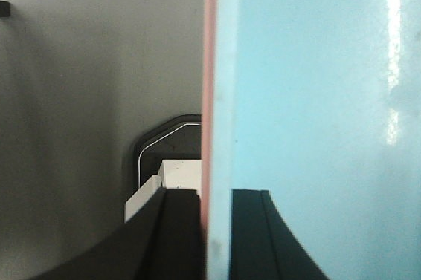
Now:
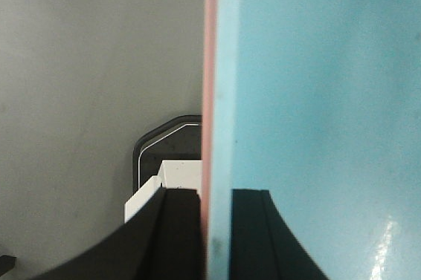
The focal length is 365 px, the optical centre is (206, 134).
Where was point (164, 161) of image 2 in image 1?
[164, 161]
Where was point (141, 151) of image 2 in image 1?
[141, 151]
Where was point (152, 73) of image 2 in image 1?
[152, 72]
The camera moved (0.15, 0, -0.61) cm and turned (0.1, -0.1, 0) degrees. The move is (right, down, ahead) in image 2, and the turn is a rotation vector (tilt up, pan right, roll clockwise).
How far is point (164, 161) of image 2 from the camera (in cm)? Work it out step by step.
Same point in image 1: (164, 161)
Lens distortion: small
With the camera's turn undone = (164, 161) rotated by (-0.1, 0.1, 0) degrees = (165, 162)
Disparity in x = 165 - 164 = 1 px, too small to triangulate
Estimated depth ≈ 96.3 cm
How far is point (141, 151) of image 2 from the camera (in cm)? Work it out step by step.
Same point in image 1: (141, 151)
Lens distortion: small
With the camera's turn undone = (141, 151) rotated by (-0.1, 0.1, 0) degrees = (142, 152)
Disparity in x = 142 - 141 = 1 px, too small to triangulate
Estimated depth ≈ 99.3 cm
